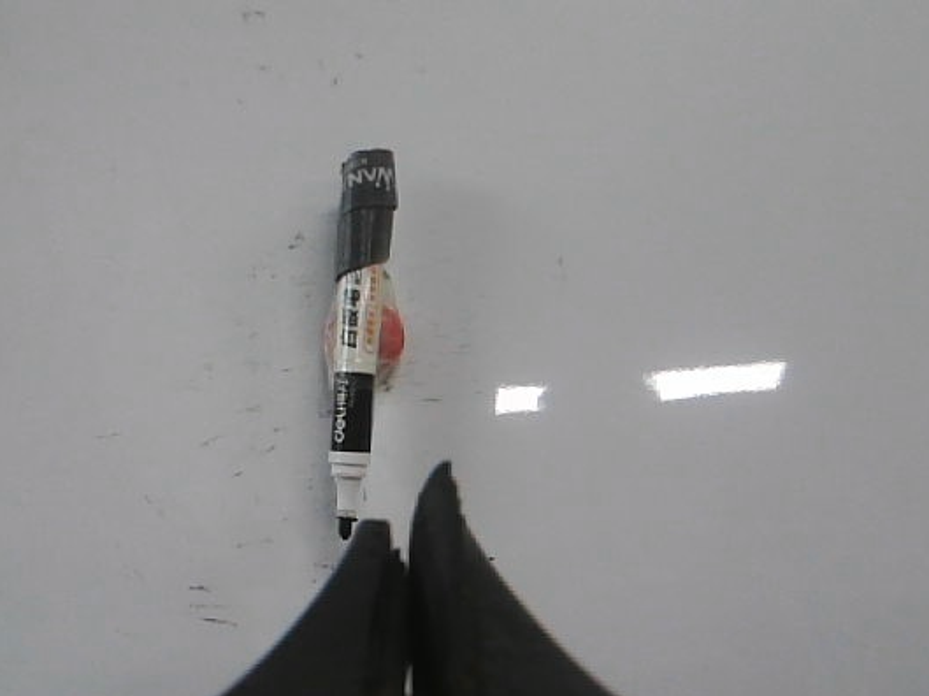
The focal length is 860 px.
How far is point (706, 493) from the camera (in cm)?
32.0
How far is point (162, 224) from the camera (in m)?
0.337
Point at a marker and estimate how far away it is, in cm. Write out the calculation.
Location: (369, 201)
Edge pixels: (335, 342), (379, 345)
Size in pixels = sqrt((379 - 335)^2 + (345 - 342)^2) = 44 px
True size: about 1.6 cm
Depth = focal length * true size / size in pixels = 860 * 1.6 / 44 = 31.3 cm
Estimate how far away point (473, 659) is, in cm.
8.2
